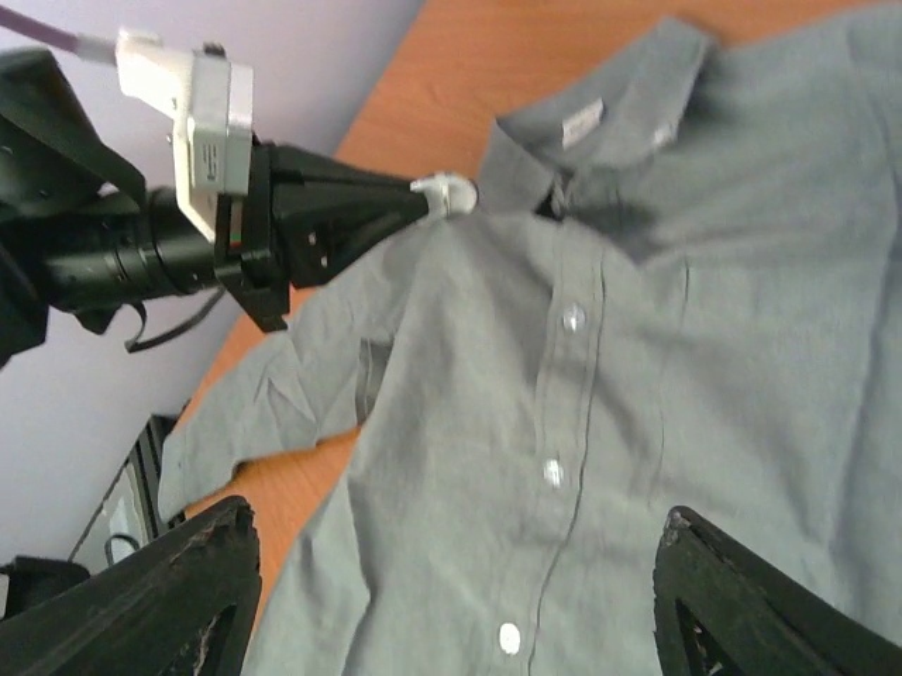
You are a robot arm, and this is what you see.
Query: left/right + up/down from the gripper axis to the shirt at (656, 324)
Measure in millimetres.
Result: 103 right / 56 down
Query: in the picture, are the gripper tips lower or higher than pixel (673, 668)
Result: higher
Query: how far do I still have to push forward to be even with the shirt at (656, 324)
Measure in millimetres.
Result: 190
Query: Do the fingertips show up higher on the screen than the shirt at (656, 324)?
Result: no
